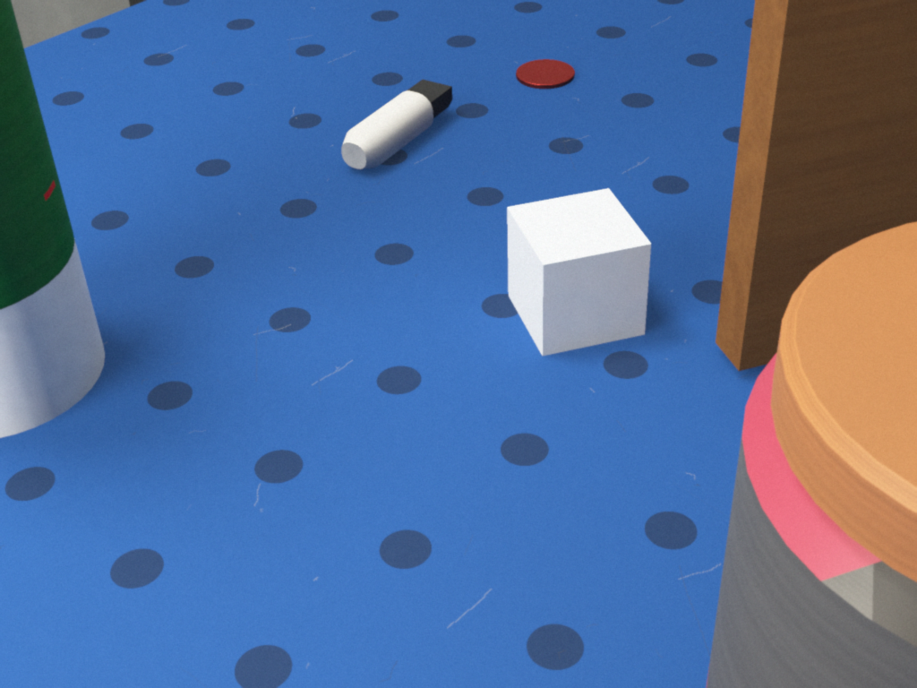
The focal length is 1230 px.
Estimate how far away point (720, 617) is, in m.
0.21
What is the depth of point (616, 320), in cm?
35.9
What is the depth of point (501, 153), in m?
0.46
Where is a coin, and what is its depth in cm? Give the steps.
Pixel: (545, 73)
Edges: (516, 74), (574, 74)
Apparent span = 574 - 516 = 58 px
Real span ≈ 2.4 cm
Depth = focal length * real span / apparent span = 1230 * 2.4 / 58 = 50.9 cm
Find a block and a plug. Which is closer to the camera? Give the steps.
Block: pixel (578, 270), depth ≈ 34.4 cm
Plug: pixel (395, 124), depth ≈ 44.8 cm
Comparison: 34.4 < 44.8
Closer: block
